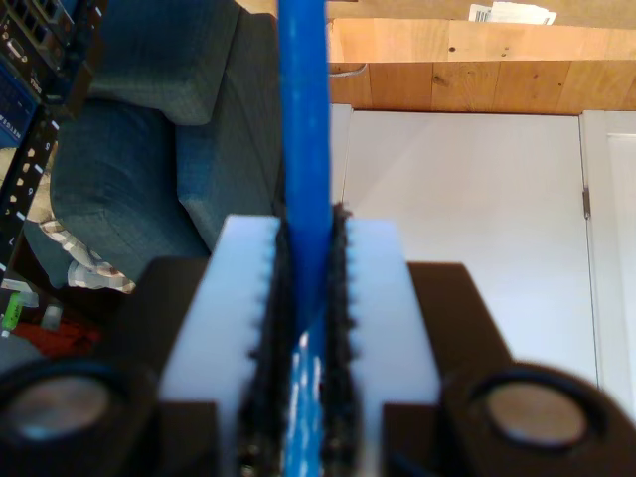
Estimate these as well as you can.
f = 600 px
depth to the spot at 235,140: 138 cm
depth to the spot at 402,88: 198 cm
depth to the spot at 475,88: 193 cm
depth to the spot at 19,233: 49 cm
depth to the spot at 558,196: 185 cm
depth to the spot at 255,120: 154 cm
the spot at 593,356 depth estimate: 165 cm
